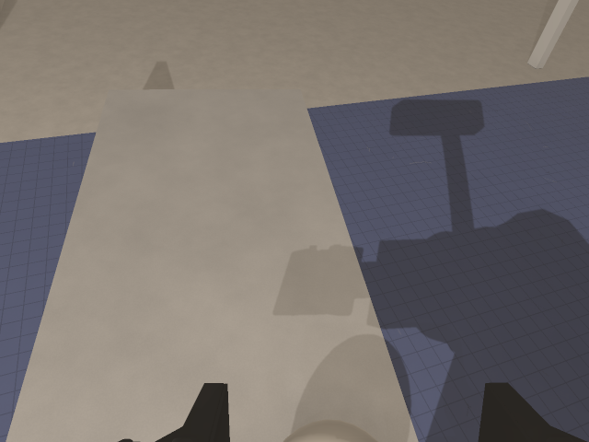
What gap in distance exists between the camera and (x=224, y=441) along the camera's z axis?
0.415 ft

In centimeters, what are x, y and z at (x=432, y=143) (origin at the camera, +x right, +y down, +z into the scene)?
(13.5, -7.6, 40.7)

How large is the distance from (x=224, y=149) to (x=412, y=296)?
20.5 cm

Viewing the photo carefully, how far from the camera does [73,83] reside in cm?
178.0

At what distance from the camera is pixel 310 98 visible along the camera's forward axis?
1.86m

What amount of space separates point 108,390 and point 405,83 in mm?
2073

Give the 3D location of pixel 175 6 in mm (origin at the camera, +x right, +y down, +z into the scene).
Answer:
(-710, -1275, 2476)

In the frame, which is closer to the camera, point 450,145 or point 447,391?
point 447,391

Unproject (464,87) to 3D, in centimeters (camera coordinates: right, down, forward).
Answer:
(84.2, -66.4, 206.1)

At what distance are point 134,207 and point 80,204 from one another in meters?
0.04

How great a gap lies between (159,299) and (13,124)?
165.3cm

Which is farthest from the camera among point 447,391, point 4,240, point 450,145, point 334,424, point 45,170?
point 450,145

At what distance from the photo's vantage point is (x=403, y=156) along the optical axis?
38.8 centimetres

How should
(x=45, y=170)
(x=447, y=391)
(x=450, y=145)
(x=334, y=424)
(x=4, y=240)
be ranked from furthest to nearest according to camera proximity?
(x=450, y=145) → (x=45, y=170) → (x=4, y=240) → (x=447, y=391) → (x=334, y=424)

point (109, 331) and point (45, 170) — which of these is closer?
point (109, 331)

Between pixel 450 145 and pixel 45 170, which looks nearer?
pixel 45 170

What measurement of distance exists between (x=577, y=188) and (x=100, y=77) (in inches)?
75.84

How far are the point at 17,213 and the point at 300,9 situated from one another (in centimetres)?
267.9

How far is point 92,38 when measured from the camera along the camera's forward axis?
2.10 m

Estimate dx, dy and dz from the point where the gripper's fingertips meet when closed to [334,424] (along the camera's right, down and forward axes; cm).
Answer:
(-0.3, 2.1, 3.5)

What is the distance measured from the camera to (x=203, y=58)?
6.700ft

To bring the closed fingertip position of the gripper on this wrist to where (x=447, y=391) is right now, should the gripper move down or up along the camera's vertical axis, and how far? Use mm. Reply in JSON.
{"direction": "down", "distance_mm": 33}

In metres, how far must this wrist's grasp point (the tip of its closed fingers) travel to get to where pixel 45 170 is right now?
0.31

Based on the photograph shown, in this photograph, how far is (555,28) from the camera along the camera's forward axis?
213.0cm

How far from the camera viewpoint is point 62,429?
0.20m

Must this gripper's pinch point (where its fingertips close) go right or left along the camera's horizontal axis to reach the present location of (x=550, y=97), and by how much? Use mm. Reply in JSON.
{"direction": "right", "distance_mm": 287}

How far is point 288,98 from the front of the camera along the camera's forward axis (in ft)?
1.46
